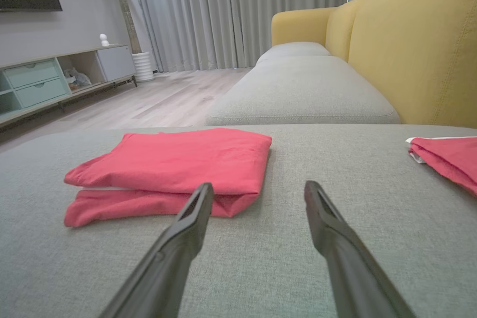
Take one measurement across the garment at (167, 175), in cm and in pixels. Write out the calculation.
Actual size ≈ 21.5 cm
Edges: (66, 182), (265, 169)
Size in the image = sqrt((265 - 66)^2 + (182 - 169)^2) = 199 px
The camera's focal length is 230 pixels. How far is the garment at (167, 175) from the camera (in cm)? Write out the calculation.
Depth = focal length * actual size / size in the image = 230 * 21.5 / 199 = 24.8 cm
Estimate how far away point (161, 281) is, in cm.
6.3
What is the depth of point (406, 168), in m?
0.275
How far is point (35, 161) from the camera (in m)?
0.376
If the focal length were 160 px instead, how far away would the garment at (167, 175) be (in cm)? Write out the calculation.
Depth = focal length * actual size / size in the image = 160 * 21.5 / 199 = 17.3 cm
